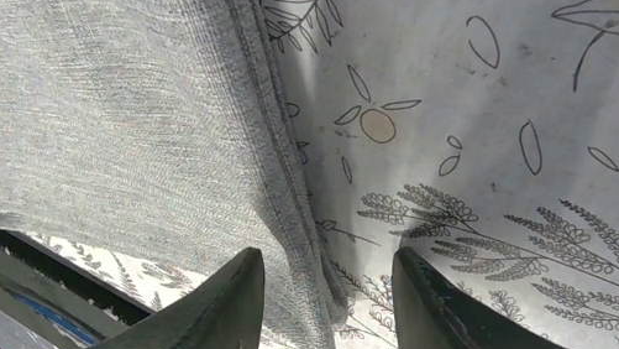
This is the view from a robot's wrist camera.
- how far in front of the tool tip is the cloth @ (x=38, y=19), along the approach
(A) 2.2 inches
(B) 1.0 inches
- A
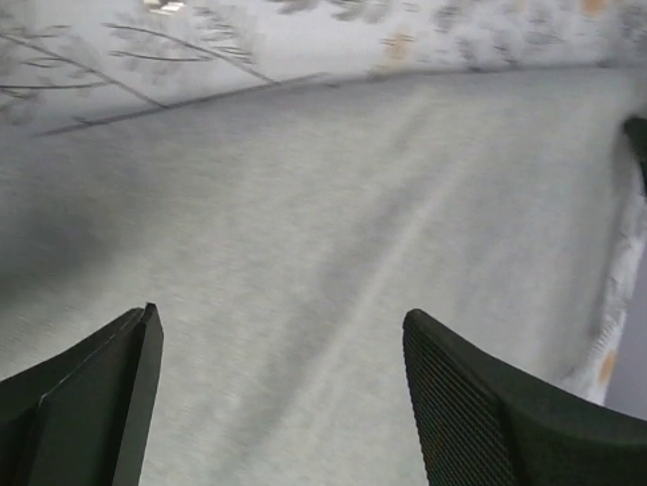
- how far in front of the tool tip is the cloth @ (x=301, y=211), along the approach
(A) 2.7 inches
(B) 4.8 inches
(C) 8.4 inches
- A
